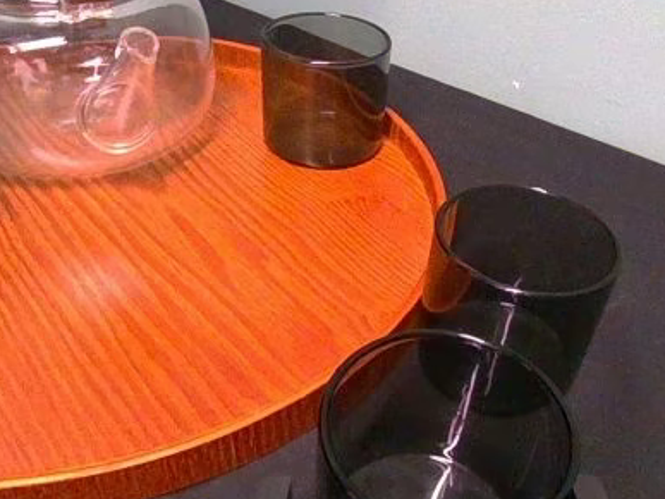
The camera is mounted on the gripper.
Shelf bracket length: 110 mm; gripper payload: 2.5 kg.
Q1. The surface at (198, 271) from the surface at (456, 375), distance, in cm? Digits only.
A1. 13.5

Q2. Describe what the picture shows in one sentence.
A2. A clear glass teapot and a dark tinted glass cup sit on a round orange wooden tray, with two more dark glass cups beside it on a black surface.

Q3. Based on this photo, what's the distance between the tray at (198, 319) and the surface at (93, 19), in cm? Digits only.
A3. 13.7

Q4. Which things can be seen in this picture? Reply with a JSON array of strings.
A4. ["round orange wooden tray", "clear glass teapot", "dark tinted glass cup", "dark tinted glass cup", "dark tinted glass cup"]

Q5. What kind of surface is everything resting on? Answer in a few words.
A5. A black tabletop or cloth.

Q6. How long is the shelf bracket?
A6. The shelf bracket is 110 mm long.

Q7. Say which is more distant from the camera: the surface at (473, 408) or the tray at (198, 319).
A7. tray at (198, 319)

